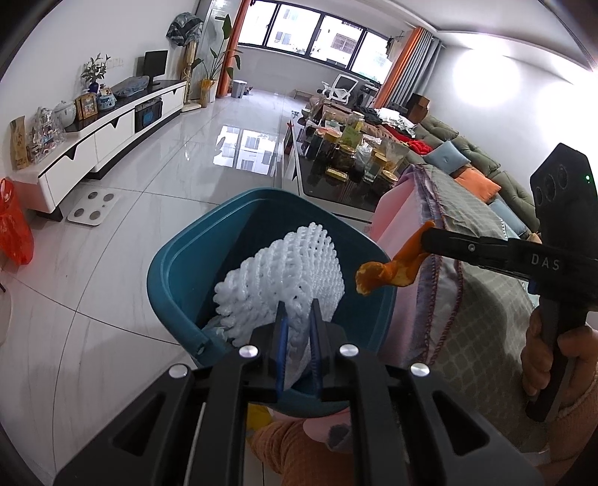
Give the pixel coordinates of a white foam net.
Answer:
[292,273]

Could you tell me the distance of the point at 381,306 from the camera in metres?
0.19

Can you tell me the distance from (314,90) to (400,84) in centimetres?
163.5

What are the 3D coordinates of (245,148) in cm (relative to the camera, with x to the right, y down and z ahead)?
(-44.1, -80.8, 169.6)

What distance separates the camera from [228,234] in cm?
24.3

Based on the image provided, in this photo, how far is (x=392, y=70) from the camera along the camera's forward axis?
8.086 feet

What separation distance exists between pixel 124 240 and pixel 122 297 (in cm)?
29.8

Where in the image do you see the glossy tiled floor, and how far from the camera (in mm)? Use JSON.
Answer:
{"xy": [123, 231], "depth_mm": 829}

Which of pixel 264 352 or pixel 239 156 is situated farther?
pixel 239 156

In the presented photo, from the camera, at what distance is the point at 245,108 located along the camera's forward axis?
2.49 metres

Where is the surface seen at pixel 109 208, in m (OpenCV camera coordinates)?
(-0.990, -0.213, 0.875)

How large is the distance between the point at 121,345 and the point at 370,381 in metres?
0.82

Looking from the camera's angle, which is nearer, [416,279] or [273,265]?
[273,265]

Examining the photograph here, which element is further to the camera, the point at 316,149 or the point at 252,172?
the point at 252,172

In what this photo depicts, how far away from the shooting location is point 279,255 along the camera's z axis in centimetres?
14.2

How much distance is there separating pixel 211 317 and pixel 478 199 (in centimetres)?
51.5

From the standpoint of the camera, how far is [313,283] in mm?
140

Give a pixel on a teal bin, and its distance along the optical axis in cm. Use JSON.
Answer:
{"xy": [179, 261], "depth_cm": 17.9}

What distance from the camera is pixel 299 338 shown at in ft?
0.39

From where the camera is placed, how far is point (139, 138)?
1309 millimetres
